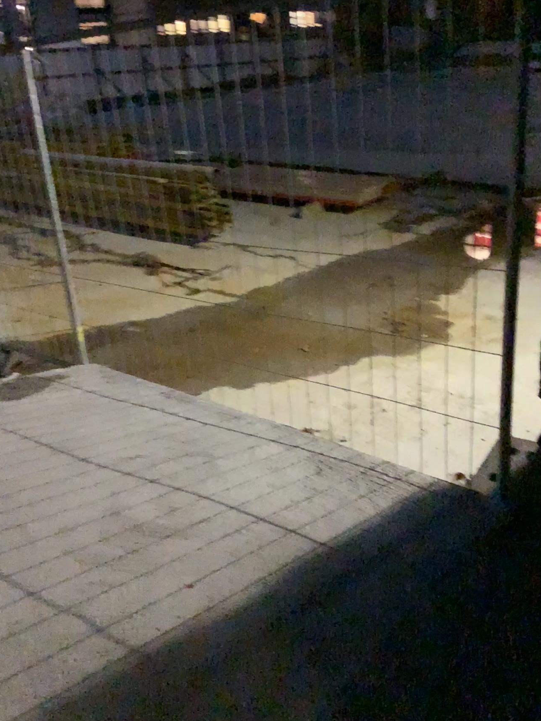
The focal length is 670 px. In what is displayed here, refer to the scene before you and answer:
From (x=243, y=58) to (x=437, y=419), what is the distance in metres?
1.82

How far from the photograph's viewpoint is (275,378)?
3.92 meters

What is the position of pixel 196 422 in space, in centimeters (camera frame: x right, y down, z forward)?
(-34, 28, 307)

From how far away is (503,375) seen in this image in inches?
97.4

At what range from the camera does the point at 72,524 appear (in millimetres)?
2471

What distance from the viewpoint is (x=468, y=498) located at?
2343 mm

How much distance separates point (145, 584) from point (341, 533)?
65cm

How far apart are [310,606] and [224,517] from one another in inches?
21.5

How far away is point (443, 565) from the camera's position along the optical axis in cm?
206

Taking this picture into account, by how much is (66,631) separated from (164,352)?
103 inches

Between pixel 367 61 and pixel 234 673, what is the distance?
6.15ft

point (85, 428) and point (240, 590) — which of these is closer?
point (240, 590)

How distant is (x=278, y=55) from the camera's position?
2367mm

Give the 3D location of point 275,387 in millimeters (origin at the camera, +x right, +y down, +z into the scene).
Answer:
(27, 153, 3806)

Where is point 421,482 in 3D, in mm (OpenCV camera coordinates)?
(548, 444, 2466)

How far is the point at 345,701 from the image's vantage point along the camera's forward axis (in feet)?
5.46

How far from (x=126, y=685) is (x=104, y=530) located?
2.34ft

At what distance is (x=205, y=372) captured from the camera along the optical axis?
13.7 feet

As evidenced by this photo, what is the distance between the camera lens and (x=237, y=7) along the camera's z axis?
2382 mm

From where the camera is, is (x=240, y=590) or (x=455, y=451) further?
(x=455, y=451)
